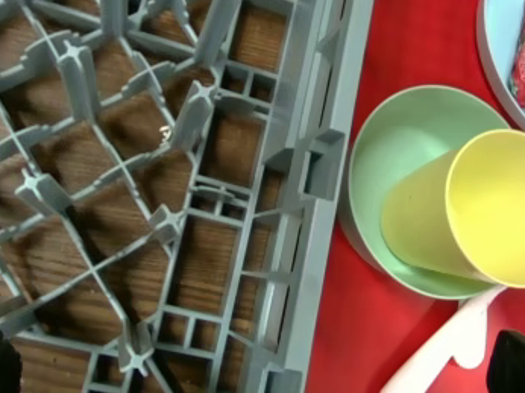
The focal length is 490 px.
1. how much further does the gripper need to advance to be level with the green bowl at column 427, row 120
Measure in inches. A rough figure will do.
9 in in the pointing direction.
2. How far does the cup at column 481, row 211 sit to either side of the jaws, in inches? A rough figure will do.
It's 5 in to the right.
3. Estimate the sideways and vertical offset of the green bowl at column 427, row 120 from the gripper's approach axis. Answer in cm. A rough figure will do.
Move 11 cm to the right and 3 cm down.
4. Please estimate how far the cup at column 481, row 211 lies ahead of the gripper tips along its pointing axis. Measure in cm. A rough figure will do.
17 cm forward.
